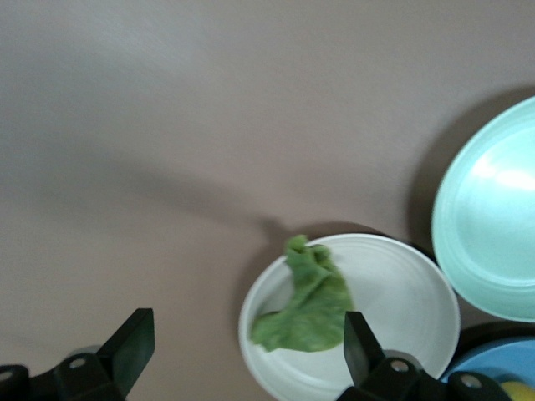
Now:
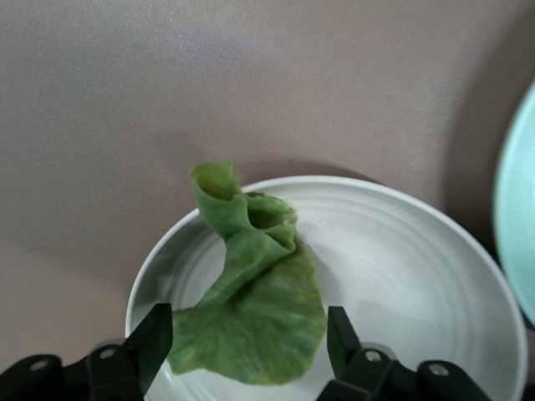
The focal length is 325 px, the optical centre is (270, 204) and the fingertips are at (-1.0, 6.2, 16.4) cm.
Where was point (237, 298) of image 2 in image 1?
[304, 302]
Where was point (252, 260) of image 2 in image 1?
[312, 281]
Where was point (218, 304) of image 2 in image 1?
[293, 307]
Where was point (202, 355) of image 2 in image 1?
[281, 339]
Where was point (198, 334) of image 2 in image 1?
[280, 326]
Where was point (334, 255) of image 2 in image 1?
[353, 269]
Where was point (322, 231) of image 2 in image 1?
[345, 258]
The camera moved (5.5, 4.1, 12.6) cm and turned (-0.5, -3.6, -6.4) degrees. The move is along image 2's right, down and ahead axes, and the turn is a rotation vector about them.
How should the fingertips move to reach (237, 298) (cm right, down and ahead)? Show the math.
Same point in image 1: (304, 302)
Lens distortion: small
With the camera's turn undone = (304, 302) rotated by (0.5, 3.6, 6.4) degrees = (314, 304)
Disparity in x = 314 − 237 = 77 px
Pixels from centre = 314 − 270 = 44 px
Depth = (focal length × move right − pixels from centre × move ahead) ÷ disparity = (325 × 5.5 − 44 × 12.6) ÷ 77 = (1787.5 − 554.4) ÷ 77 = 1233.1 ÷ 77 = 16.0 cm
Right of the camera = (x − centre x) × depth ÷ focal length = (237 − 270) × 16.0 ÷ 325 = -1.6 cm
Down from the camera = (y − centre y) × depth ÷ focal length = (298 − 204) × 16.0 ÷ 325 = 4.6 cm
Offset = (right, down, depth) − fingertips = (-1.6, 4.6, 16.0) − (-1.0, 6.2, 16.4) = (-0.6, -1.6, -0.4) cm
Would closing now pinch that exact spot? maybe
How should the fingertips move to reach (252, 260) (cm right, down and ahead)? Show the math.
Same point in image 1: (312, 281)
Lens distortion: small
With the camera's turn undone = (312, 281) rotated by (0.5, 3.6, 6.4) degrees = (324, 284)
Disparity in x = 324 − 252 = 72 px
Pixels from centre = 324 − 270 = 54 px
Depth = (focal length × move right − pixels from centre × move ahead) ÷ disparity = (325 × 5.5 − 54 × 12.6) ÷ 72 = (1787.5 − 680.4) ÷ 72 = 1107.1 ÷ 72 = 15.4 cm
Right of the camera = (x − centre x) × depth ÷ focal length = (252 − 270) × 15.4 ÷ 325 = -0.9 cm
Down from the camera = (y − centre y) × depth ÷ focal length = (260 − 204) × 15.4 ÷ 325 = 2.7 cm
Offset = (right, down, depth) − fingertips = (-0.9, 2.7, 15.4) − (-1.0, 6.2, 16.4) = (0.1, -3.5, -1.0) cm
Would closing now pinch that exact spot? no
